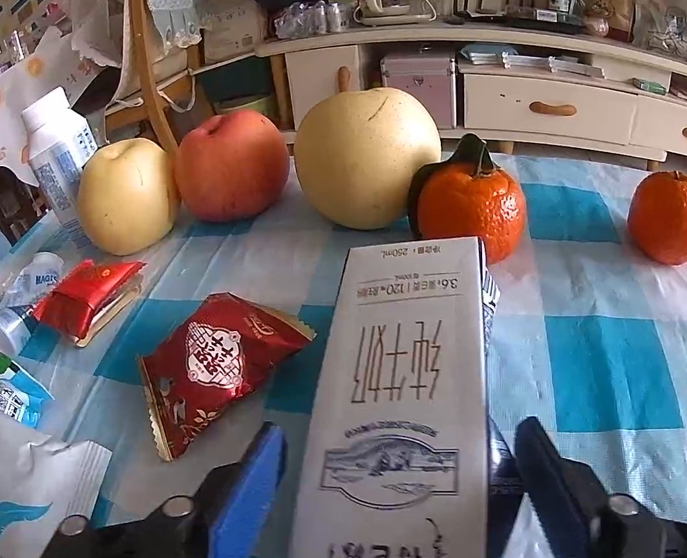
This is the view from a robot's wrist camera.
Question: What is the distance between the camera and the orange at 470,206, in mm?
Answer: 166 mm.

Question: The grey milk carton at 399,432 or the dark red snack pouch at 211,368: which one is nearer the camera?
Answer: The grey milk carton.

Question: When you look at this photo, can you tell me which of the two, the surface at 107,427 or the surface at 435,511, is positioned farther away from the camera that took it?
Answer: The surface at 107,427.

